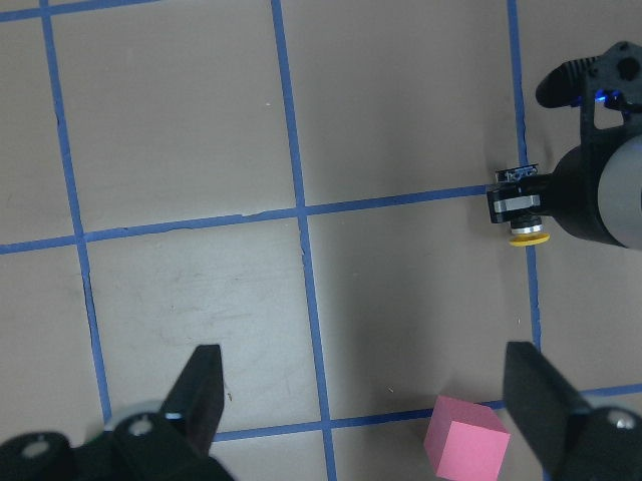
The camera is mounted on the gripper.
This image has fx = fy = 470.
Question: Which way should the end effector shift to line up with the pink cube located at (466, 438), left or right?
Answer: Right, as far as I can tell.

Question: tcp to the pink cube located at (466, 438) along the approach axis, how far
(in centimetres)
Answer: Roughly 25.9 cm ahead of the tips.

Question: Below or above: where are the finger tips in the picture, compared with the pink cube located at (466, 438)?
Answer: The finger tips appear above the pink cube located at (466, 438) in the picture.

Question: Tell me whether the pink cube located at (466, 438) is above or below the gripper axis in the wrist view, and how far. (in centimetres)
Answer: It's 21.1 cm down.

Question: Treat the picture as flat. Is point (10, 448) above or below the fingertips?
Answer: Point (10, 448) appears below the fingertips in the picture.

